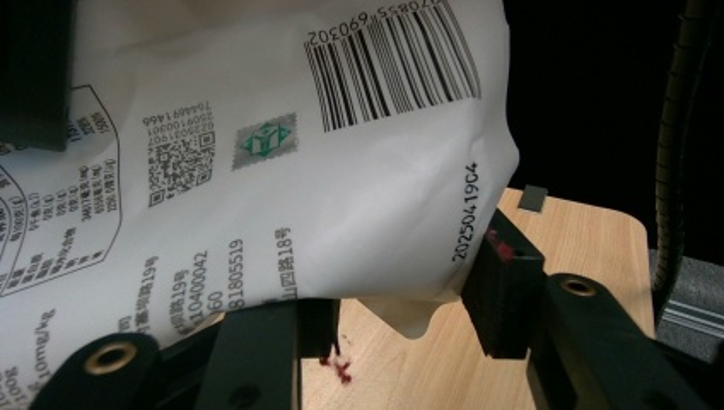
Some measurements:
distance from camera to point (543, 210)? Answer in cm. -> 34.3 centimeters.
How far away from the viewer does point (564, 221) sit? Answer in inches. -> 12.9 inches.
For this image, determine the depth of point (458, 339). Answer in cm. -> 23.5 centimeters.
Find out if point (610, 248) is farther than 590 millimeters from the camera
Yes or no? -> No.
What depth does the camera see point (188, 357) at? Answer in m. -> 0.061 meters.
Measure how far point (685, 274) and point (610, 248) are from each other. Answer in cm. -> 109.1 centimeters.
